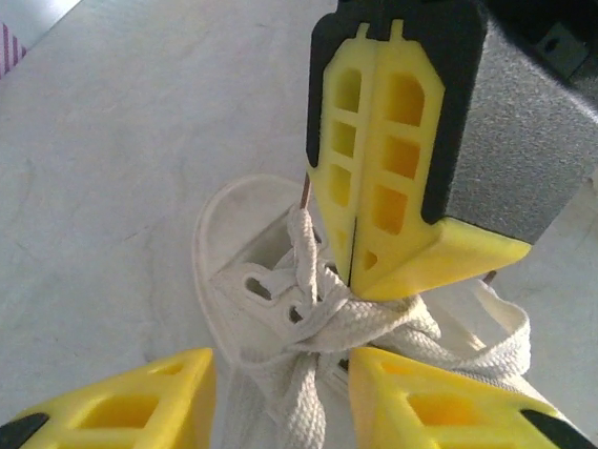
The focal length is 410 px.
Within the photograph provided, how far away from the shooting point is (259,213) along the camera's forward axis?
21.1 cm

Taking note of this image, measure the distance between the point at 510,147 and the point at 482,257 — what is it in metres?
0.025

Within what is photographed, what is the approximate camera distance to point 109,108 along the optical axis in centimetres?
35.0

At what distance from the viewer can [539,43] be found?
7.8cm

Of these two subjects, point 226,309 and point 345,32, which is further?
point 226,309

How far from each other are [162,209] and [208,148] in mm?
59

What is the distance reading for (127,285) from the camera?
26.1 centimetres

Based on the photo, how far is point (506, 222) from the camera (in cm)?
8.7

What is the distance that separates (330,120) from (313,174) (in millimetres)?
17

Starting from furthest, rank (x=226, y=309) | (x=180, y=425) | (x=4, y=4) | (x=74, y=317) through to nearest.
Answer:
(x=4, y=4) > (x=74, y=317) > (x=226, y=309) > (x=180, y=425)

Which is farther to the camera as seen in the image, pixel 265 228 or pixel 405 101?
pixel 265 228

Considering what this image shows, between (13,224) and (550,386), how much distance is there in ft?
1.179

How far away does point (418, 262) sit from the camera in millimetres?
89

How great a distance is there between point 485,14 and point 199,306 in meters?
0.219

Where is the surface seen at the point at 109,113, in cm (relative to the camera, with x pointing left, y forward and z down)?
(16.4, 34.7, -9.7)

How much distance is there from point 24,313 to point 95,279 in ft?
0.167

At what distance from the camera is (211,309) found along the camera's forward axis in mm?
203

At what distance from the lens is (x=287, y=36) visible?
0.360m

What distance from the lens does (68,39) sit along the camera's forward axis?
416 millimetres

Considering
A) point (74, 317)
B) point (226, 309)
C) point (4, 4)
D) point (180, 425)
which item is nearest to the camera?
point (180, 425)

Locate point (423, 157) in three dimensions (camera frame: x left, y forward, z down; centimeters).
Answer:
(-2.3, 7.9, -1.3)

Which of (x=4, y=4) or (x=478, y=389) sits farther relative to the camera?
(x=4, y=4)

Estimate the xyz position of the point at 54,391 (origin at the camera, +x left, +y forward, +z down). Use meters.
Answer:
(0.143, 0.234, 0.098)
